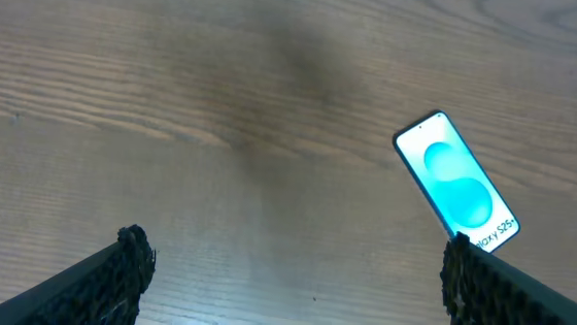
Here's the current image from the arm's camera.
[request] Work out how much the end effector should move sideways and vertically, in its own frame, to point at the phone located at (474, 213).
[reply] 19.4 cm right / 16.0 cm down
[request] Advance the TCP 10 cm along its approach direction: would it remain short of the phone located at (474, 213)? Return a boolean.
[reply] True
